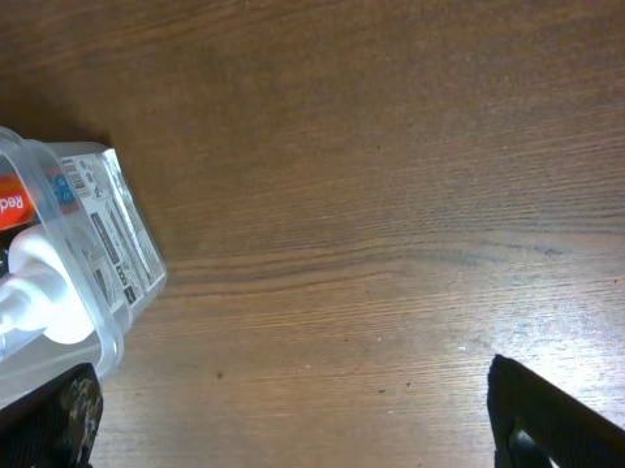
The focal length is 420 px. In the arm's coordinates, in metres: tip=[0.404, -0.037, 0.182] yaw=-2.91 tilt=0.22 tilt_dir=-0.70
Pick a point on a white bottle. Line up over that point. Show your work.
White bottle: at (25, 306)
Spot straight below the gripper: (317, 214)
Offset right in the image ≈ -0.121 m
Offset up in the image ≈ -0.020 m
Image right, in the arm's axes = (cos(yaw), sin(yaw)) = (cos(-2.91), sin(-2.91)) = (-0.973, -0.230)
Image up, in the arm's axes = (-sin(yaw), cos(yaw)) = (0.230, -0.973)
Move = offset right * image right + offset up * image up = -0.121 * (-0.973, -0.230) + (-0.020) * (0.230, -0.973) = (0.113, 0.047) m
Goal = tip + move = (0.404, -0.037) + (0.113, 0.047) = (0.517, 0.010) m
Distance to move = sqrt(0.113^2 + 0.047^2) = 0.122 m
Lined up already (within 0.02 m)? 0.122 >= 0.02, so no
